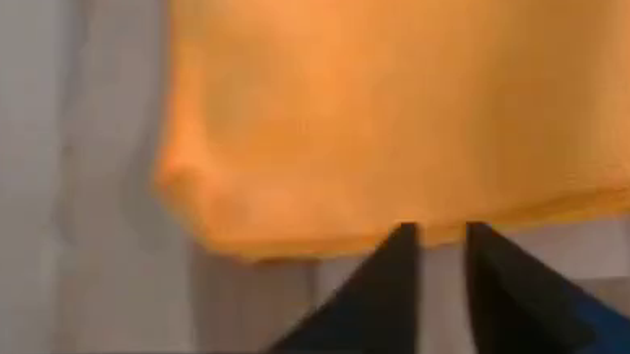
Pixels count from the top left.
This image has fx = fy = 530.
1. what is distance of the surface at (612, 333) to the camera
Report lengths in centimeters.
5.9
2. How much is the distance from the surface at (461, 47) to the surface at (72, 189) (centimeters)?
14.1
3. Is the surface at (286, 281) farther from the camera than the surface at (546, 174), or is it the other way around?
surface at (286, 281)
4. how far away is the surface at (296, 182) from the camera in this shot
Report lengths in centimeters.
16.5
5. Which is the far one, the surface at (598, 335) or the surface at (461, 47)?
surface at (461, 47)
